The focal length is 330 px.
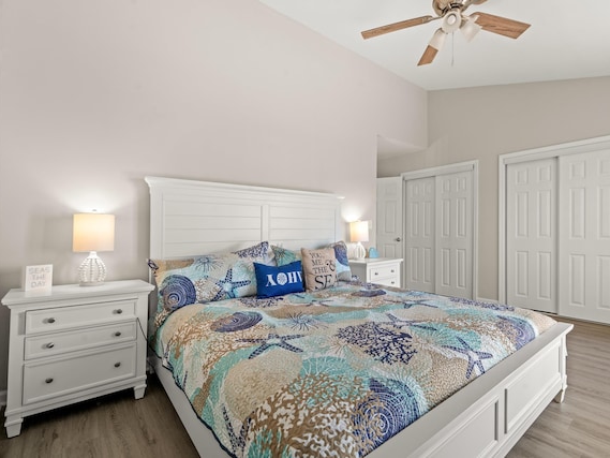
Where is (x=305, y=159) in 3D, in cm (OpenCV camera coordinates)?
(1, -76, 363)

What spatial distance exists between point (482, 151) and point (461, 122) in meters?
0.54

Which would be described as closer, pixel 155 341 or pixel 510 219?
pixel 155 341

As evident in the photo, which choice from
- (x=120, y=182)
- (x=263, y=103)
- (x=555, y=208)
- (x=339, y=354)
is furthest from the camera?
(x=555, y=208)

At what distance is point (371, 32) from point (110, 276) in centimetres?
266

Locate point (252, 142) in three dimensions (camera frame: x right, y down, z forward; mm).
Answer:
(-497, -832, 3211)

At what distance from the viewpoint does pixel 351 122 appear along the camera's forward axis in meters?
4.08

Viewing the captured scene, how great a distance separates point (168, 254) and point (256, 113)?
1567mm

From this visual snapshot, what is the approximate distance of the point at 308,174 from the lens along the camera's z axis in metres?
3.66

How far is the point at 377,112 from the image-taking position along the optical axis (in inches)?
172

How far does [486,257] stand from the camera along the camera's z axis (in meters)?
4.48

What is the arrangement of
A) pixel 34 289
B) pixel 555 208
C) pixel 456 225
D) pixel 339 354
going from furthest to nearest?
pixel 456 225
pixel 555 208
pixel 34 289
pixel 339 354

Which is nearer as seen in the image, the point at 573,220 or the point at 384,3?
the point at 384,3

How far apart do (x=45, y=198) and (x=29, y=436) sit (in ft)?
4.60

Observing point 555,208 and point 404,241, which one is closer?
point 555,208

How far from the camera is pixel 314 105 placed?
370 cm

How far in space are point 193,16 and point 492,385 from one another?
3.33 metres

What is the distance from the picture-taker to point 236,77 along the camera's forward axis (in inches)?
122

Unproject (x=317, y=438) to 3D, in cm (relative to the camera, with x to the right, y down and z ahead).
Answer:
(4, 55, 88)

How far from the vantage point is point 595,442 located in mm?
1652

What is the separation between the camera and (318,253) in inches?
111

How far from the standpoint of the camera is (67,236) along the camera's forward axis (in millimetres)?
2352

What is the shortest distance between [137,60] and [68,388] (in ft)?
7.52
